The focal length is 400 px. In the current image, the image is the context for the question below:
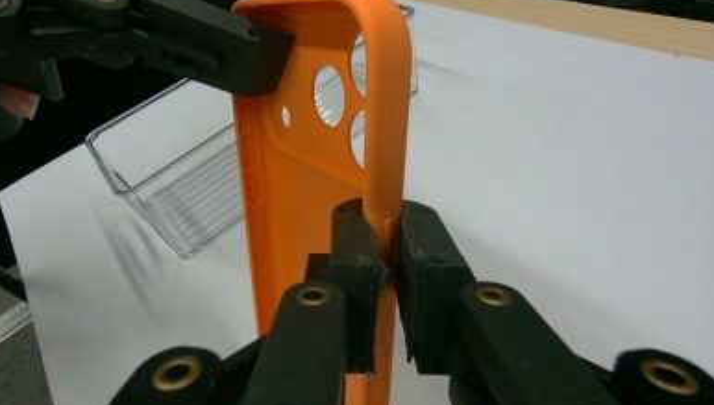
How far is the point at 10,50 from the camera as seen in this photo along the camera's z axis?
0.331 ft

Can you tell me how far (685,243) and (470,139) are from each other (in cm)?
14.7

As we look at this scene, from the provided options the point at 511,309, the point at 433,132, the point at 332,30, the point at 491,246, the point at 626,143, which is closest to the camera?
the point at 511,309

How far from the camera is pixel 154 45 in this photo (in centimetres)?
10.9

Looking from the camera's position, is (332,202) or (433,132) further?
(433,132)

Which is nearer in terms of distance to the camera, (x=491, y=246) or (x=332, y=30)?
(x=332, y=30)

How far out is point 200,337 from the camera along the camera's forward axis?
0.245m

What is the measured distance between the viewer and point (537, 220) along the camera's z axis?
0.252 metres

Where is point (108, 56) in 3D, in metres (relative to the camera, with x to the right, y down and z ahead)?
(-0.070, -0.041, 0.111)

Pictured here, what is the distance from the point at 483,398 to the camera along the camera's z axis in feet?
0.217

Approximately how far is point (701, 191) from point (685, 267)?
0.059 metres

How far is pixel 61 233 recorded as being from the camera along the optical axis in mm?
336

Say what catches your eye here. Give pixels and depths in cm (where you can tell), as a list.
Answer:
- clear plastic tray (167, 193)
- orange phone case (296, 193): 12.8 cm

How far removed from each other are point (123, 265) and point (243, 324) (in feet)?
0.403

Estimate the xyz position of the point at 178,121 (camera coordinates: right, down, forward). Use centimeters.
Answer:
(-18.7, -8.5, 41.6)

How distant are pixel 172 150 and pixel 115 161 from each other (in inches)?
2.47

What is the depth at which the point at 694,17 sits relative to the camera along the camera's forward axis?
1.395 meters

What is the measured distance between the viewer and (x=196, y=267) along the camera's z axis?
0.283m
